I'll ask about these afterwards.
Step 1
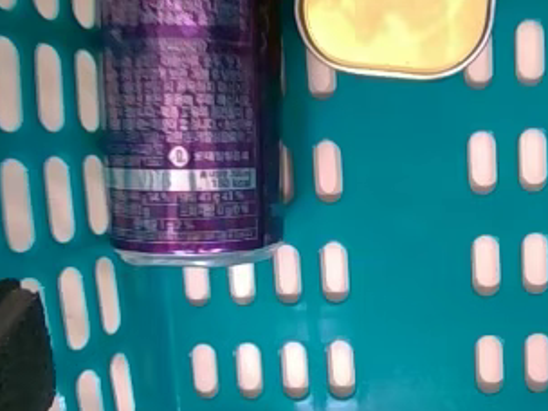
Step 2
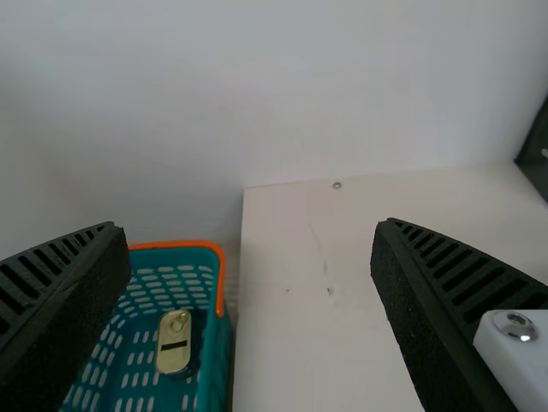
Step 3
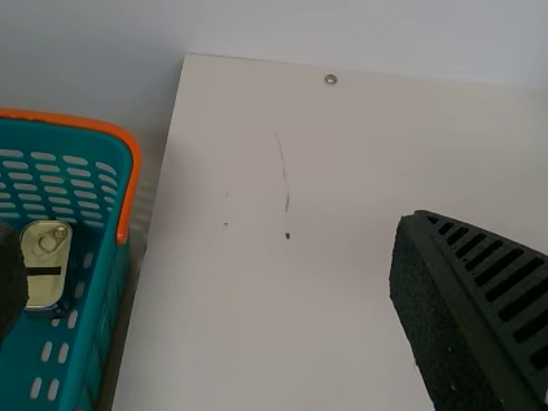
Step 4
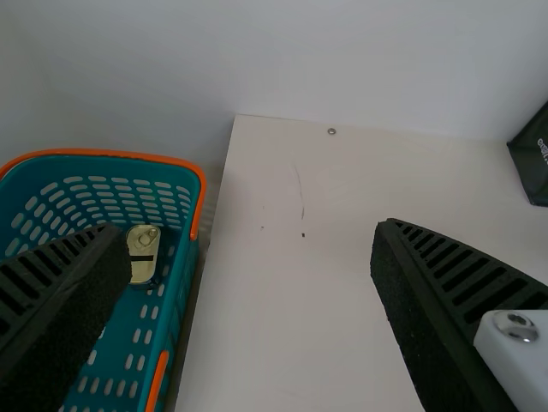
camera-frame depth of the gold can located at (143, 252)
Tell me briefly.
The gold can located at (143, 252) sits about 0.538 m away.
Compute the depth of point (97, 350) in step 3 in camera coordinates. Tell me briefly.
Point (97, 350) in step 3 sits about 0.380 m away.
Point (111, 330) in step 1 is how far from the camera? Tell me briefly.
0.243 m or so.
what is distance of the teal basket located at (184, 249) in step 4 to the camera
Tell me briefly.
Approximately 0.377 m.
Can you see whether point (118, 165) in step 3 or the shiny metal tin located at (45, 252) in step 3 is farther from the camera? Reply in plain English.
The shiny metal tin located at (45, 252) in step 3, I'd say.
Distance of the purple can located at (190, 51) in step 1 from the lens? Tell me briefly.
Roughly 0.208 m.
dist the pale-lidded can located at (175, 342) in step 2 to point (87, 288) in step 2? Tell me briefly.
About 0.501 m apart.
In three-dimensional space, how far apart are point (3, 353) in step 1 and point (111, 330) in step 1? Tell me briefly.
The distance is about 0.141 m.
